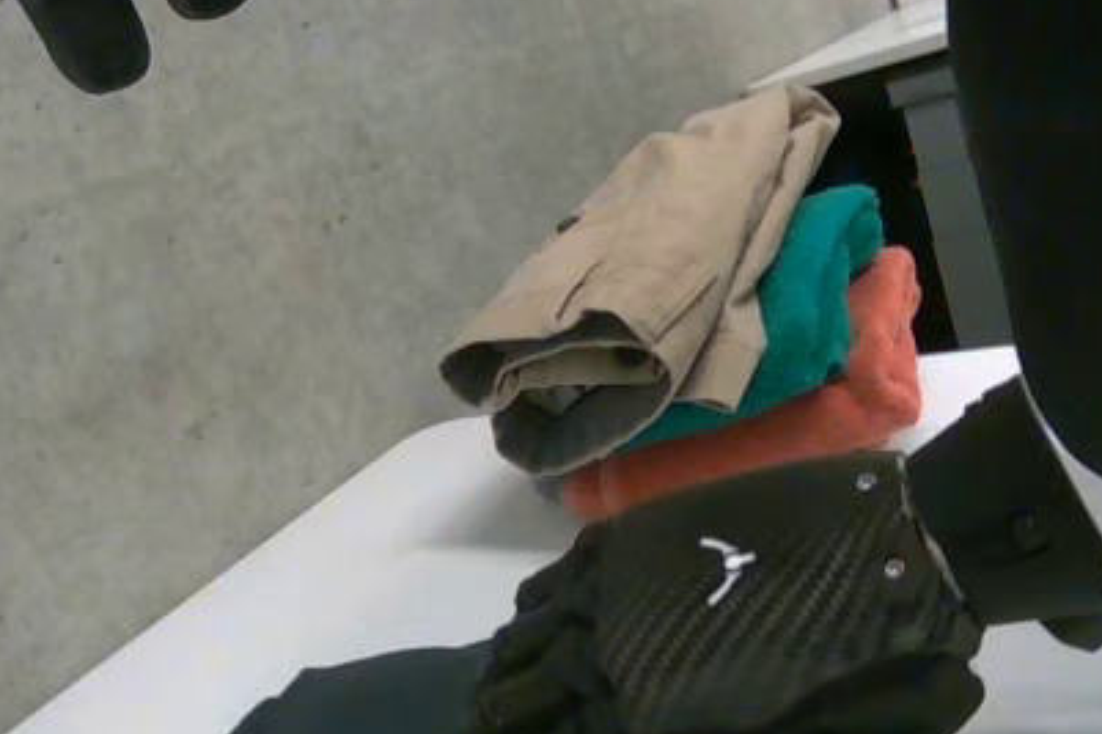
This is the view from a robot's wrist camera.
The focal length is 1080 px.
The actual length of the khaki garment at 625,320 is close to 28.1 centimeters.
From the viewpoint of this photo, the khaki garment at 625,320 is 51.9 centimeters away.
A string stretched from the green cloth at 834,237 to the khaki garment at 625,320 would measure 14.2 centimeters.
